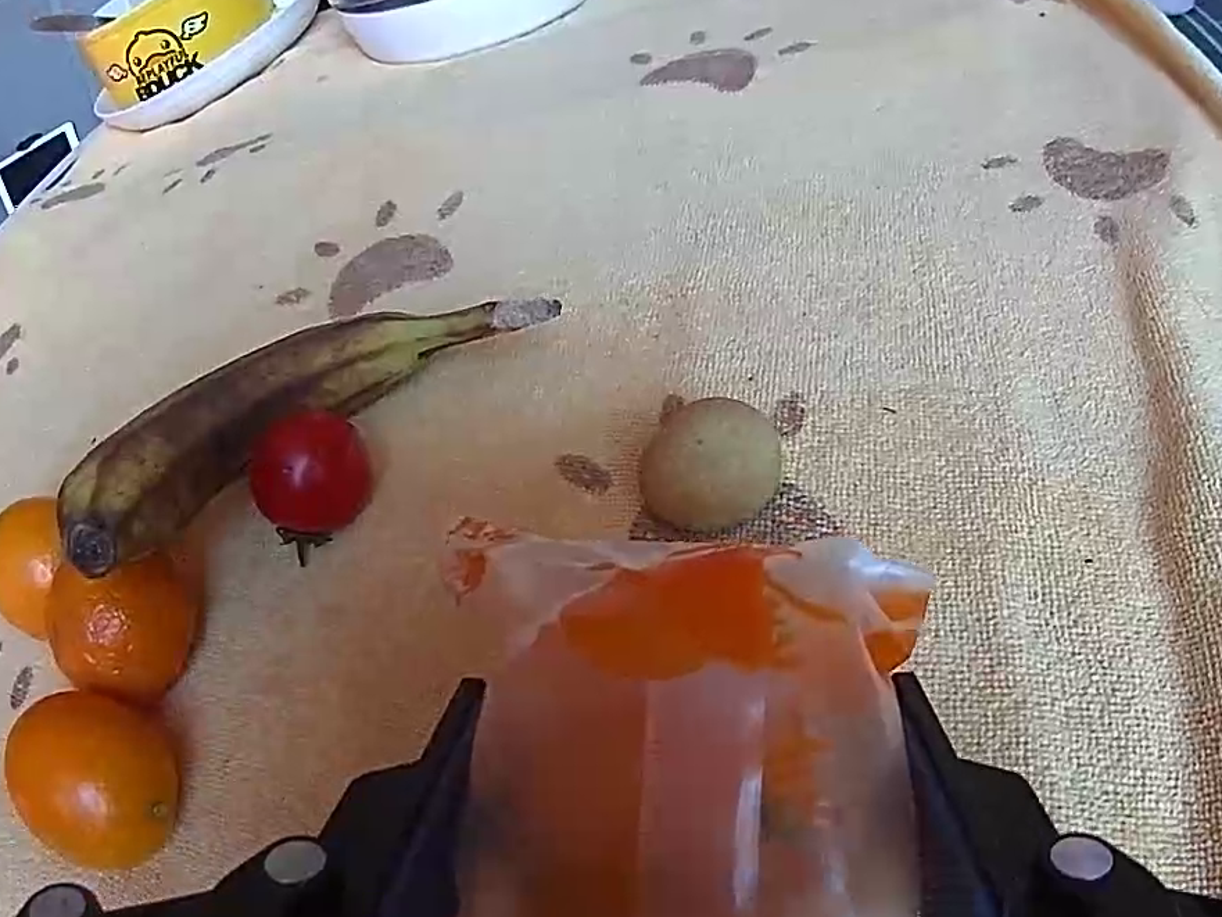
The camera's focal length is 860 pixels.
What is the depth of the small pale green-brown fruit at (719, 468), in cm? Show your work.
Physical size ~ 2.9 cm
Edge pixels: (638, 468), (784, 468)
Size in the image = 784 - 638 = 146 px
Depth = focal length * physical size / size in the image = 860 * 2.9 / 146 = 17.1 cm
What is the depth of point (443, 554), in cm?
18.1
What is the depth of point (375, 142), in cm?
32.1
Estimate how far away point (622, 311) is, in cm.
22.4
